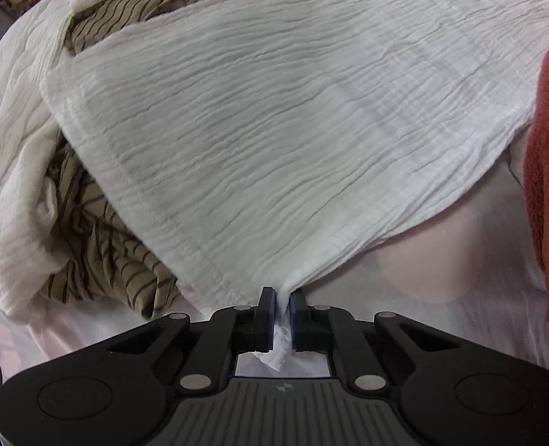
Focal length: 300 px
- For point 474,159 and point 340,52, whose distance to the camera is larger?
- Given point 474,159 and point 340,52, the farther one from the lens is point 340,52.
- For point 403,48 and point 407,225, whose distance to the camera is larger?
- Given point 403,48 and point 407,225, the farther one from the lens is point 403,48.
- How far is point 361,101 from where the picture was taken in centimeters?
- Looking through the camera, point 361,101 is about 18.5 cm away.
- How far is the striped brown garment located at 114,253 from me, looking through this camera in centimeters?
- In this image, the depth of the striped brown garment located at 114,253 is roughly 17.3 cm.
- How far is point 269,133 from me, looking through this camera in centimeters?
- The z-distance from the camera to point 269,133 is 18.1 cm.
